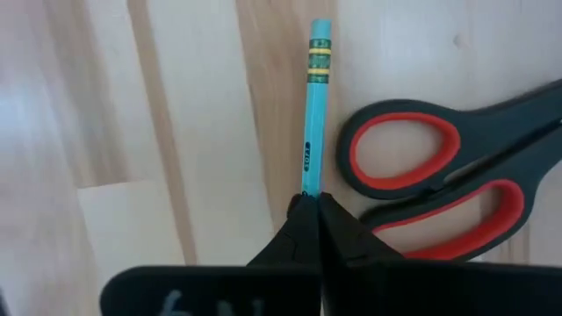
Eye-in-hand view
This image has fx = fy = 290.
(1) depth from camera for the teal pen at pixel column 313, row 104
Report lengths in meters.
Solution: 0.101 meters
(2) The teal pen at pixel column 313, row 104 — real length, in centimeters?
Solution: 6.1 centimeters
